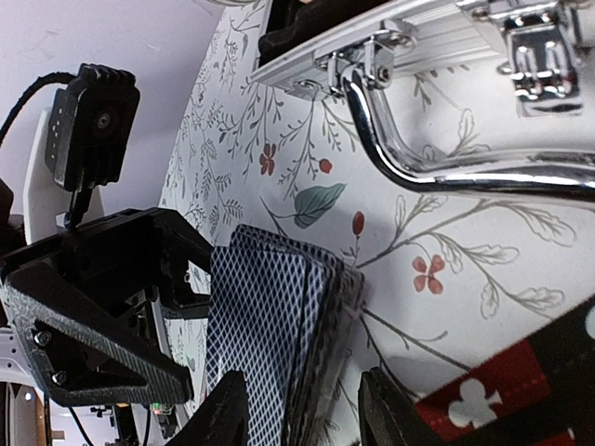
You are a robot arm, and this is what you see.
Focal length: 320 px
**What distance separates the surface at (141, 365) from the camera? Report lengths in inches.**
3.5 inches

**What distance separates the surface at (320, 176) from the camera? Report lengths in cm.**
12.9 centimetres

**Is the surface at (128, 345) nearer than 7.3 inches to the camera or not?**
yes

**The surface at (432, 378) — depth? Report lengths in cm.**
7.7 centimetres

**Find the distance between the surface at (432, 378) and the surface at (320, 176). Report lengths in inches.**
3.4 inches

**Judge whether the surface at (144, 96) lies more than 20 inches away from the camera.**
no

